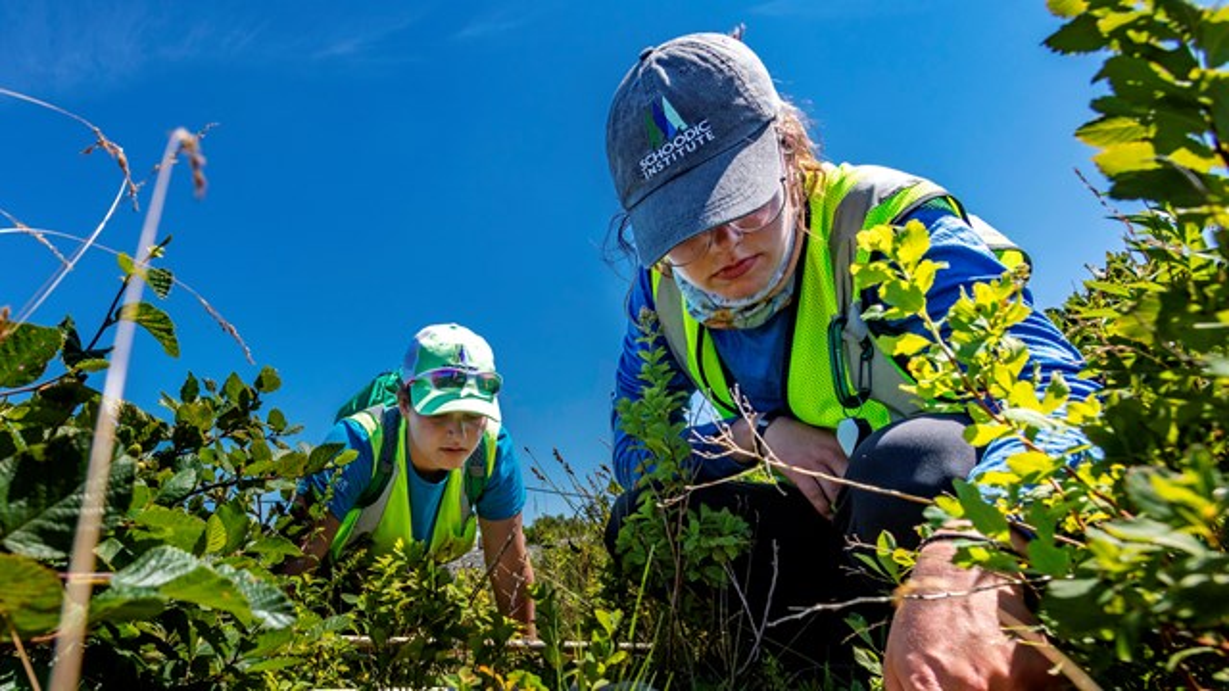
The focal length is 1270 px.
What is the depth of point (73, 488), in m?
0.792
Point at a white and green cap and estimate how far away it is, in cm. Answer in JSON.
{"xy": [452, 373], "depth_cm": 231.7}
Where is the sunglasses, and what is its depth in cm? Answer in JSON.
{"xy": [459, 381], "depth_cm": 231.6}
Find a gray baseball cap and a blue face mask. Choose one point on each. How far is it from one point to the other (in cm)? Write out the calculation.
Gray baseball cap: pixel (692, 139), depth ≈ 139.8 cm
Blue face mask: pixel (744, 306), depth ≈ 145.9 cm
Offset across the image ≈ 19.3 cm
Depth offset = 145.9 − 139.8 = 6.1 cm
Distance = √(offset across the image² + depth offset²) = √(19.3² + 6.1²) = 20.2 cm
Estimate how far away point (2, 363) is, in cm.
88.3
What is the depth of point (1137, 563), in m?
0.769
